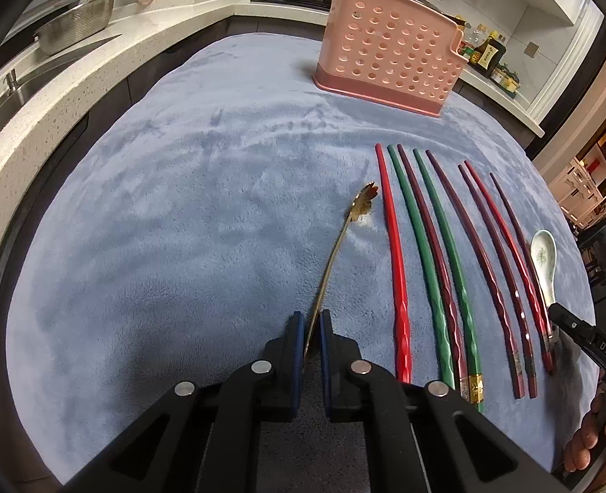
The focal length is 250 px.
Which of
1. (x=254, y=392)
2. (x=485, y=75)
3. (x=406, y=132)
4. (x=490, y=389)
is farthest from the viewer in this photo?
(x=485, y=75)

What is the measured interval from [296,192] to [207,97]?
159 mm

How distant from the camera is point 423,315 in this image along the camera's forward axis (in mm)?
135

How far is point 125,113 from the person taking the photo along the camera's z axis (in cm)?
19.4

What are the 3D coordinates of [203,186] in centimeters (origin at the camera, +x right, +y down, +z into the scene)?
(-6.2, -3.8, 14.5)

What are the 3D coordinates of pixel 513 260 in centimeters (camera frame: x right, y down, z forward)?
(20.0, 1.2, 17.7)

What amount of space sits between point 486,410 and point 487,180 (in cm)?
24.2

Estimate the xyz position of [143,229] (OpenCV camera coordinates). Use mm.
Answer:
(-92, -10, 123)

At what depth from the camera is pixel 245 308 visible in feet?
0.39

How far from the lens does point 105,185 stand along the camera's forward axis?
132mm

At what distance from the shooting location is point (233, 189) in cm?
14.8

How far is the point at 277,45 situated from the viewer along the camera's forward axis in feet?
1.12

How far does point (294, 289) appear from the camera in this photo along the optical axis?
0.13 m

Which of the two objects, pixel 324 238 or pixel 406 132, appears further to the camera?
pixel 406 132

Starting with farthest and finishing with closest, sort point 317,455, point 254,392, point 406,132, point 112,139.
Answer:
point 406,132 > point 112,139 > point 317,455 > point 254,392

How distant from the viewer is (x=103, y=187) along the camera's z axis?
0.429 ft

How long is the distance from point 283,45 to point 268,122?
29.9 cm

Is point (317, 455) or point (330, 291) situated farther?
point (330, 291)

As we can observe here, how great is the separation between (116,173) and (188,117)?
0.273 ft

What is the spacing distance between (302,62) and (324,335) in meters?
0.37

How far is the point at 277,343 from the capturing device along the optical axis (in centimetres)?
9.5

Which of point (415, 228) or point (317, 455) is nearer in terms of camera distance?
point (317, 455)

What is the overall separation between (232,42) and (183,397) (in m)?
0.51
